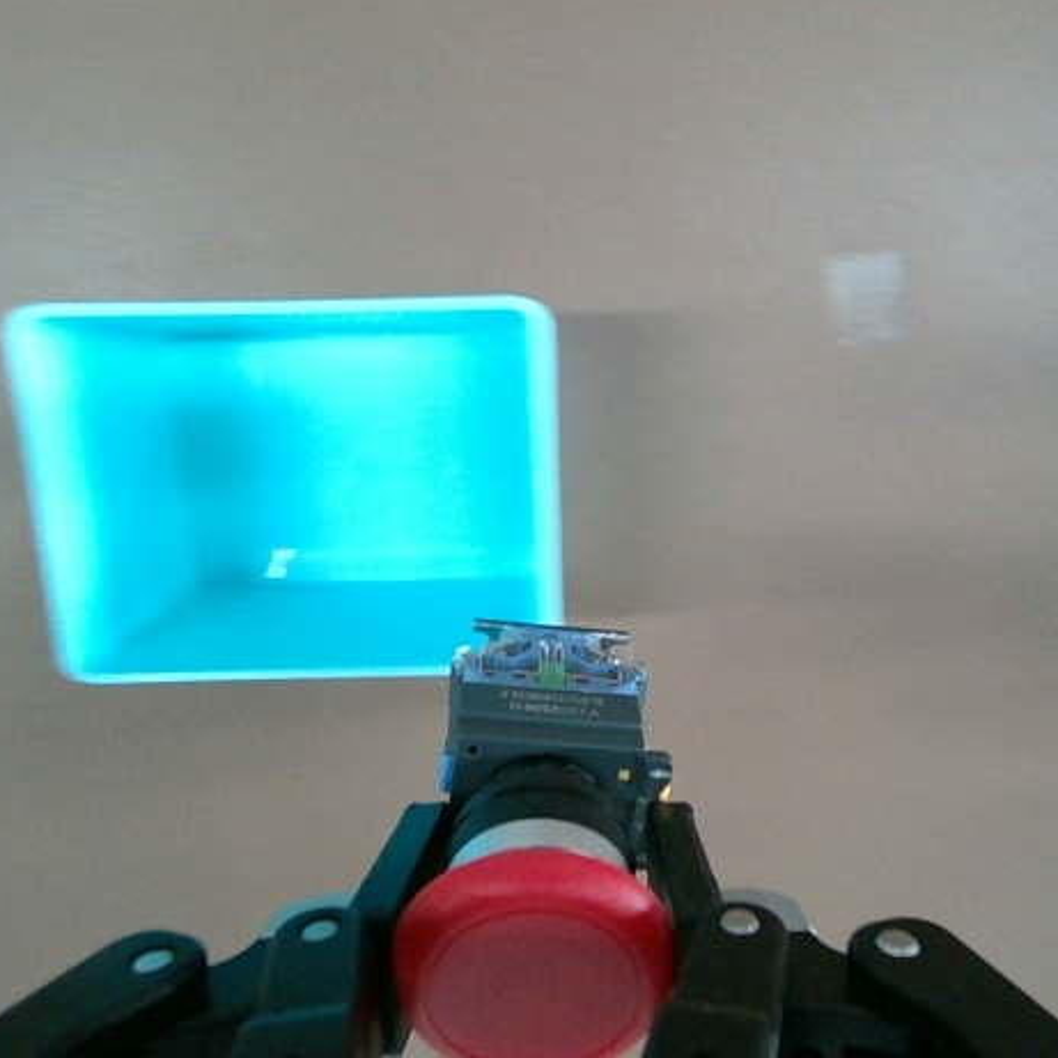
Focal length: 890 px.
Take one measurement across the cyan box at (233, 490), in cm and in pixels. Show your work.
Physical span ≈ 14.8 cm
Edges: (31, 495), (557, 483)
Apparent span = √((557 − 31)² + (495 − 483)²) = 526 px
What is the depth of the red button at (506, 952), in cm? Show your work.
Physical span ≈ 3.6 cm
Edges: (395, 952), (671, 952)
Apparent span = 671 − 395 = 276 px
Distance = focal length × physical span ÷ apparent span = 890 × 3.6 ÷ 276 = 11.6 cm
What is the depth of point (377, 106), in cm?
29.3
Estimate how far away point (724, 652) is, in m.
0.339
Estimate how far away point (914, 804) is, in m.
0.355
